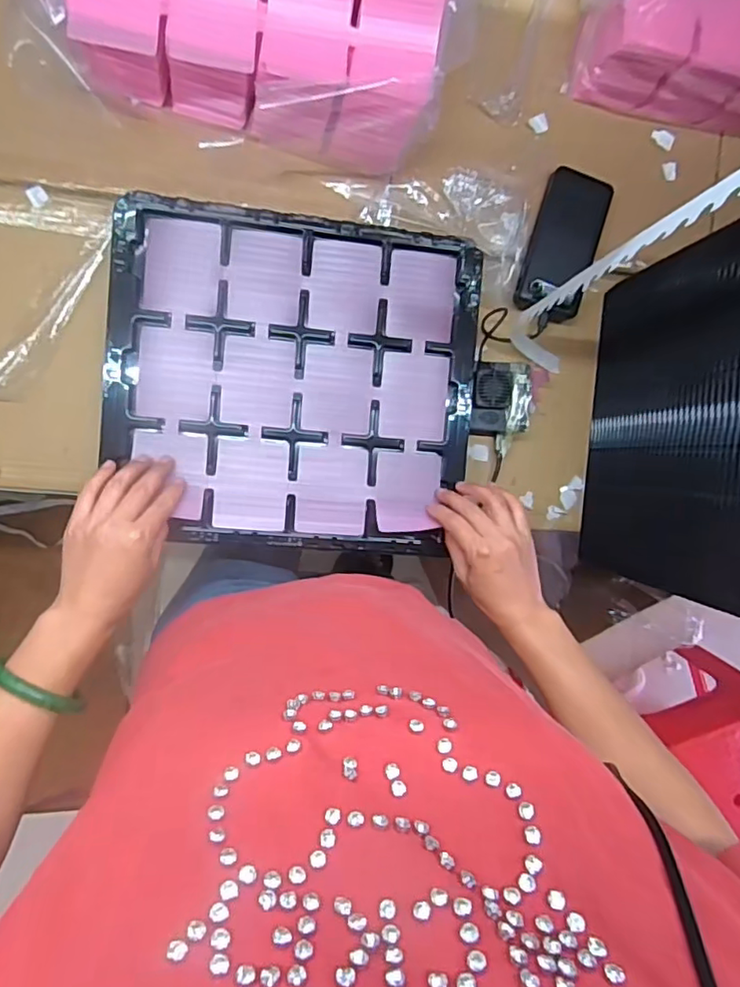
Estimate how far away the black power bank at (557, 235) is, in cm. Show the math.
Endpoints: (592, 177), (546, 321)
Real size ≈ 17.3 cm
Size in the image = sqrt((592 - 546)^2 + (321 - 177)^2) = 151 px
Focal length ≈ 580 px
Distance = focal length * real size / size in the image = 580 * 17.3 / 151 = 66.5 cm
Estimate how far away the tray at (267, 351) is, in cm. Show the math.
Endpoints: (102, 366), (476, 366)
Real size ≈ 37.9 cm
Size in the image = 476 - 102 = 374 px
Distance = focal length * real size / size in the image = 580 * 37.9 / 374 = 58.8 cm
